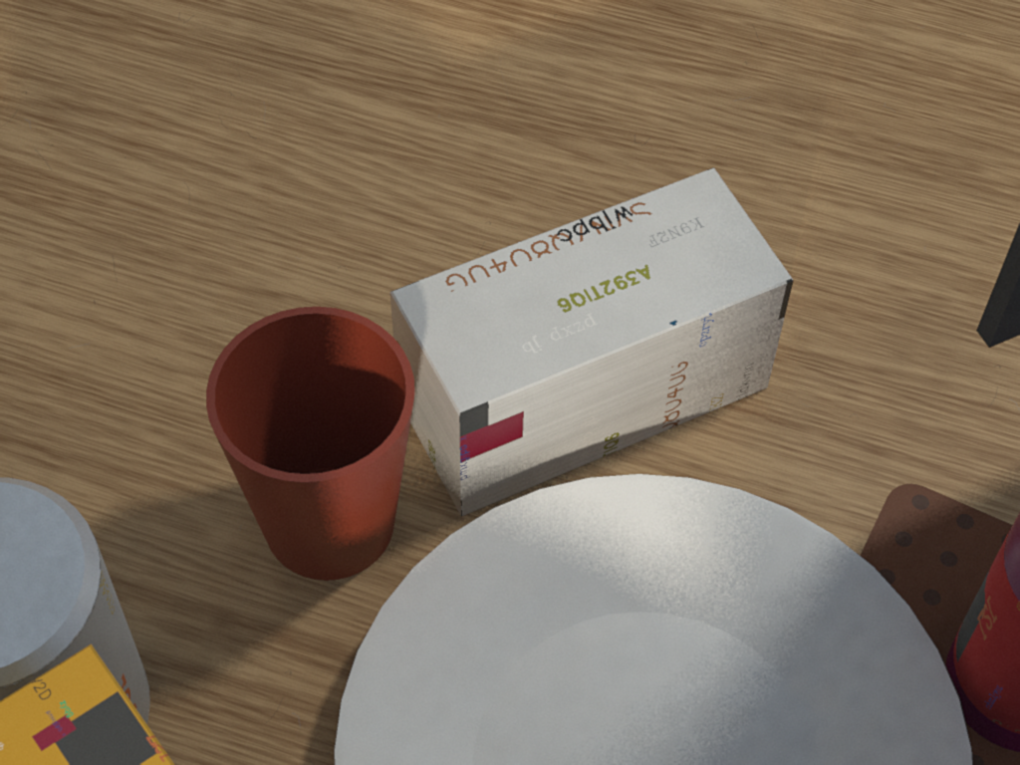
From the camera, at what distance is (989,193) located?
0.79 metres

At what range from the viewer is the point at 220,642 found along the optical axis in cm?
66.9

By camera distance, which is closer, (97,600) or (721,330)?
(97,600)

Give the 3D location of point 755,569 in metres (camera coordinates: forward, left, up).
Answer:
(0.672, -0.090, -0.069)

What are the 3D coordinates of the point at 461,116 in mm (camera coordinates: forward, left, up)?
(808, 21, 118)

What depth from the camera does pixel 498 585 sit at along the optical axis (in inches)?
26.25

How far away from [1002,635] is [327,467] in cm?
26.0

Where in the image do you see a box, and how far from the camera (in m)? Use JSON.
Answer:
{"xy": [590, 338], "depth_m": 0.654}

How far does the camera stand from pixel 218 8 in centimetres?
84.2

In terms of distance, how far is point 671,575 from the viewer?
67.6 centimetres

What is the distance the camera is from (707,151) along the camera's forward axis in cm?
79.9

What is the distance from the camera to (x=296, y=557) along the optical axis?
2.184 ft

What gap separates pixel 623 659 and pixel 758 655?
4.9 centimetres

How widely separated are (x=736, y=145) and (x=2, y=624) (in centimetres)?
39.7

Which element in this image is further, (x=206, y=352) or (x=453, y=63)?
(x=453, y=63)

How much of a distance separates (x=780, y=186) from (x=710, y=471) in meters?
0.15

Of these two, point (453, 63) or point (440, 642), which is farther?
point (453, 63)

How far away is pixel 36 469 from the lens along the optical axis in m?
0.71
